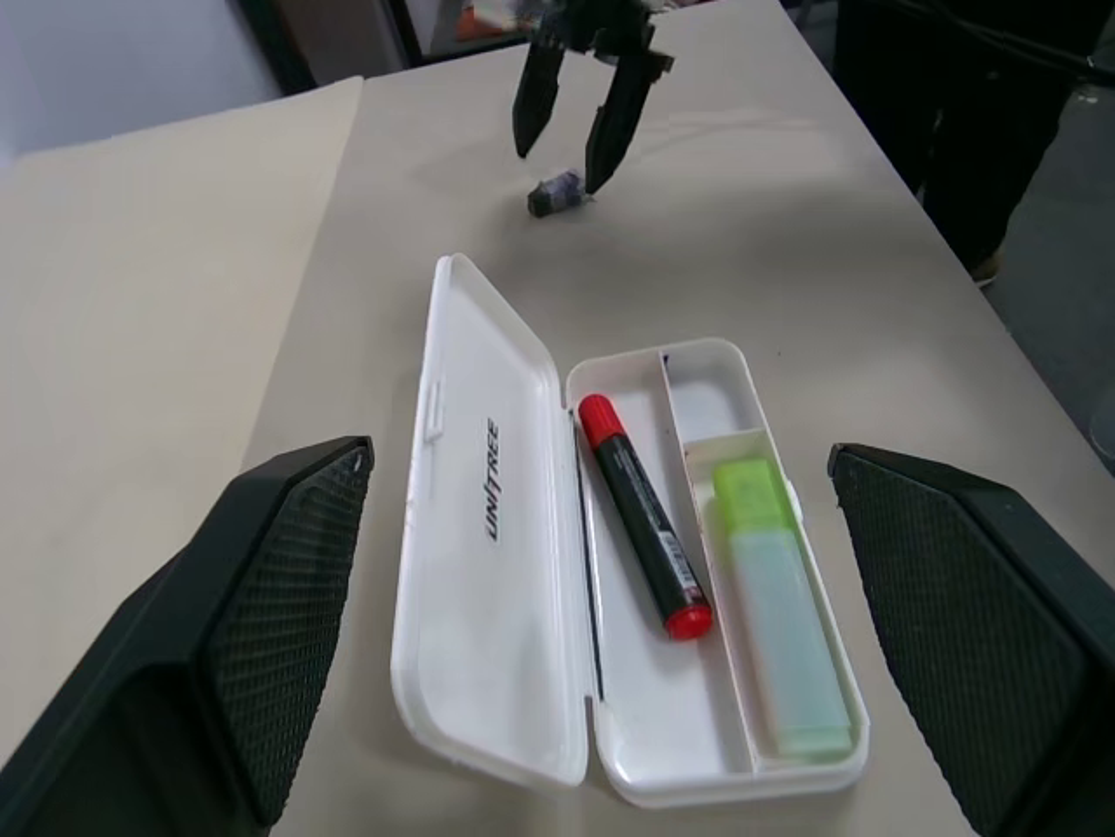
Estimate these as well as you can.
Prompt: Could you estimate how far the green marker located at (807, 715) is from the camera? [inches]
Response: 8.0 in

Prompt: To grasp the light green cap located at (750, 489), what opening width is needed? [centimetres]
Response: 2.5 cm

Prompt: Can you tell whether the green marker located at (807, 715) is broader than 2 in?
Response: no

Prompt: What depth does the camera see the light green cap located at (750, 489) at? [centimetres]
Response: 25.5 cm

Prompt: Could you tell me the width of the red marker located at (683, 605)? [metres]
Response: 0.015 m

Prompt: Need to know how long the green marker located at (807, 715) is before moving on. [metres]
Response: 0.105 m

